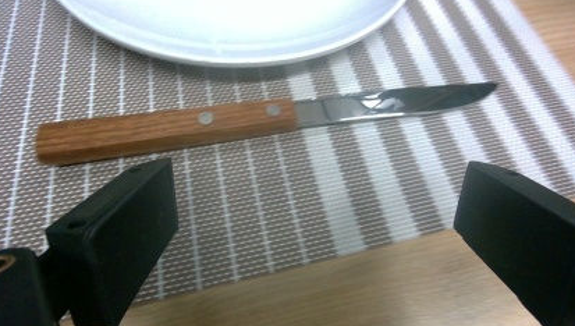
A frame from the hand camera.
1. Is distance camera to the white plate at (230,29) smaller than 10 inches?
Yes.
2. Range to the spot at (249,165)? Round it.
Depth: 5 inches.
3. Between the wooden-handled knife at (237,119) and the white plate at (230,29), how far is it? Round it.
Looks like 2 inches.
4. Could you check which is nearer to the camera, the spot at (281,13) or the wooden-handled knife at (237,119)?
Looks like the wooden-handled knife at (237,119).
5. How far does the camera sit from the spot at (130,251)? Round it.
It's 3 inches away.
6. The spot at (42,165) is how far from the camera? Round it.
Maybe 5 inches.
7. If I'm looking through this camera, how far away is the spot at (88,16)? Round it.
The camera is 5 inches from the spot at (88,16).
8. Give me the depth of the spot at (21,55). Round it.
The spot at (21,55) sits about 6 inches away.
